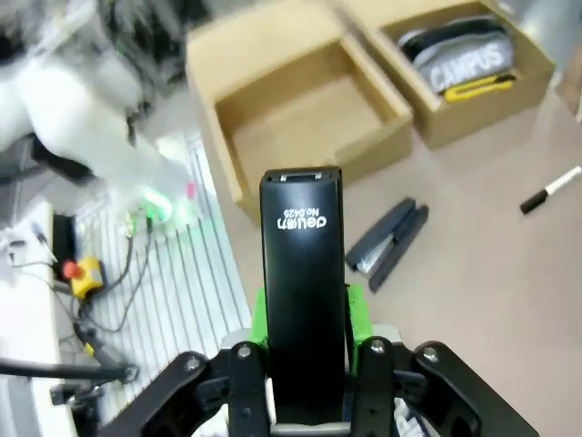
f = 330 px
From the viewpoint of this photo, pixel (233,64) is four hundred eighty millimetres away.
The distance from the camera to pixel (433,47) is three hundred ninety-six millimetres.
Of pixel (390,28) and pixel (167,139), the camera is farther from pixel (167,139).
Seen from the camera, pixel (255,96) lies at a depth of four hundred ninety-one millimetres.
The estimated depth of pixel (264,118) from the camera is five hundred thirty-two millimetres.
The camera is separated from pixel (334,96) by five hundred nine millimetres.
